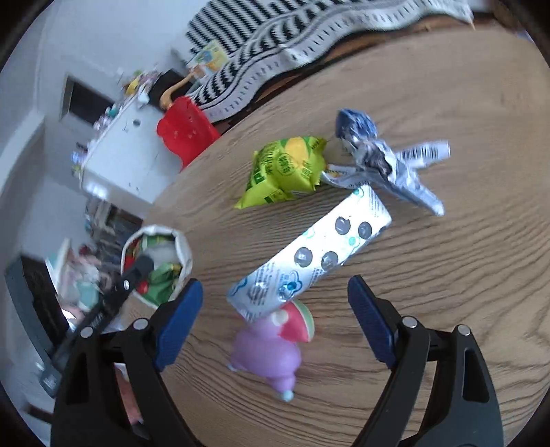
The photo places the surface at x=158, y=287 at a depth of 6.5 in.
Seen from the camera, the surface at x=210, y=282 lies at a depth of 9.8 in.
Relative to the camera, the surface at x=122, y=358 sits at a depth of 2.1 in.
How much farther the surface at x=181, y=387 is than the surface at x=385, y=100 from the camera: 1.2 in.
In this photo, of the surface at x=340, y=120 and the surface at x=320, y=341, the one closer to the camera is the surface at x=320, y=341.
